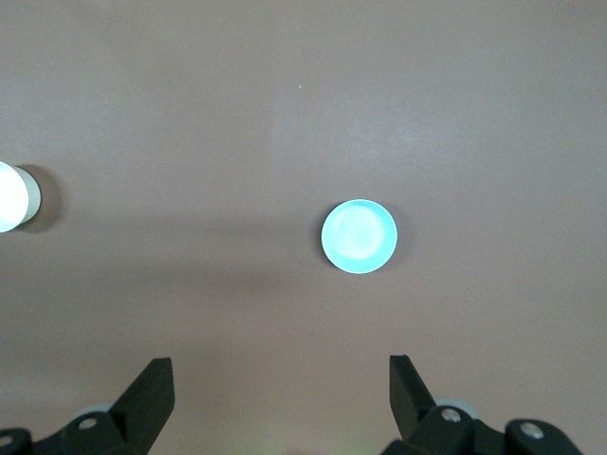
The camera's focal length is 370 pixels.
**Question:** Please work out how wide the blue bowl is. Report lengths in cm. Tell me briefly.
**Answer:** About 12.3 centimeters across.

